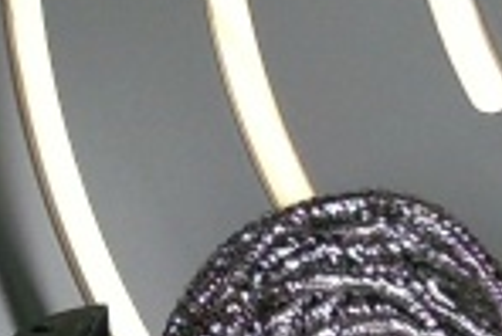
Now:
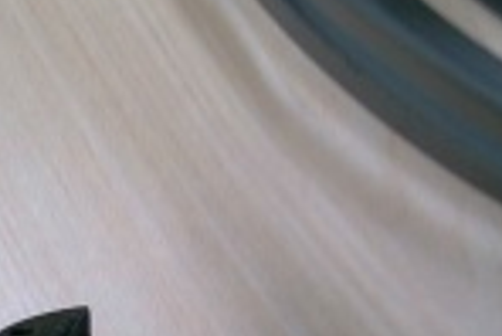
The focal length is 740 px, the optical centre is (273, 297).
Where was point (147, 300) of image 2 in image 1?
out of view
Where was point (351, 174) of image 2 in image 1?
out of view
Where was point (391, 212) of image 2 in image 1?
out of view
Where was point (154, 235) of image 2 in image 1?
out of view
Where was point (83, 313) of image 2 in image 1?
on the gripper
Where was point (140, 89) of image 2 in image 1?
out of view
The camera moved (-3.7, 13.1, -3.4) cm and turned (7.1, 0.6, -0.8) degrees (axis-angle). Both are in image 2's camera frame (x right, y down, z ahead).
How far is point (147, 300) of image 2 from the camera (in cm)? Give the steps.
Same point in image 1: out of view, so can't triangulate
Estimated depth ≈ 16.3 cm
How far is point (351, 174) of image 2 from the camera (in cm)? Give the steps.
Same point in image 1: out of view, so can't triangulate
Estimated depth ≈ 16.1 cm
